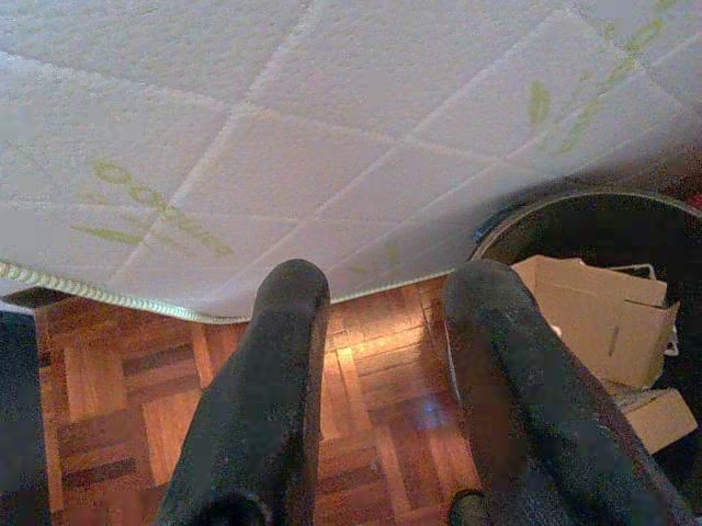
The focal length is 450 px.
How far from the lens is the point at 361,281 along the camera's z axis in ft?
2.012

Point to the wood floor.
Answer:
(361,385)

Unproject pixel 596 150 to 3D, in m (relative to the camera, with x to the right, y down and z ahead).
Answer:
(0.200, -0.092, 0.368)

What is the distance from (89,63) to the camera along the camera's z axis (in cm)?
17.3

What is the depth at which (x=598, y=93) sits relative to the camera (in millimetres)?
289

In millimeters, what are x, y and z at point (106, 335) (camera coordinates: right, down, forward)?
(-416, 124, 746)

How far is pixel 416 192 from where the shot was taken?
355mm

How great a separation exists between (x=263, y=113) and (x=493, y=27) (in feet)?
0.387

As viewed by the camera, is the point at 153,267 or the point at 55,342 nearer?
the point at 153,267

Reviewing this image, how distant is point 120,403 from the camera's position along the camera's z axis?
28.20 inches

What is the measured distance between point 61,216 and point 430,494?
1.936ft

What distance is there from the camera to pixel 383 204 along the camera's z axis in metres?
0.359

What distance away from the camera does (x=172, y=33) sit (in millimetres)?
169

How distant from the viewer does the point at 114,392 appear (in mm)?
722

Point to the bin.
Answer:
[591, 229]

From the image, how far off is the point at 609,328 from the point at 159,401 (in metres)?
0.644

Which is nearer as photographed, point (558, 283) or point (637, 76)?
point (637, 76)

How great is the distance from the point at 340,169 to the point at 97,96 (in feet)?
0.469

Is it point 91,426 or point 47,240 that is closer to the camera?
point 47,240
